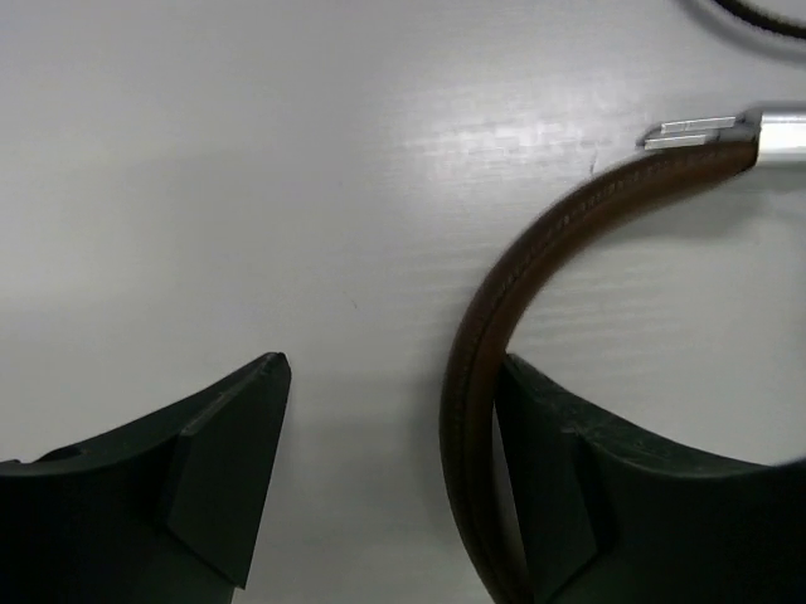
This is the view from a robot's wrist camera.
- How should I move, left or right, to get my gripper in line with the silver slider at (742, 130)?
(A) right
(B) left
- (A)
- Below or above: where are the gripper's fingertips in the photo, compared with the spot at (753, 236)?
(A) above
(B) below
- (B)
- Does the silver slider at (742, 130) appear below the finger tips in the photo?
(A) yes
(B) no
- (B)
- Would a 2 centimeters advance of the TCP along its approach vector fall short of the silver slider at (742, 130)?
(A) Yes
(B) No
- (A)
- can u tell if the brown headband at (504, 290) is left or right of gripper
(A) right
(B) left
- (A)
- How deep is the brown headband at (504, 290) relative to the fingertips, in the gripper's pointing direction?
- 5 millimeters.
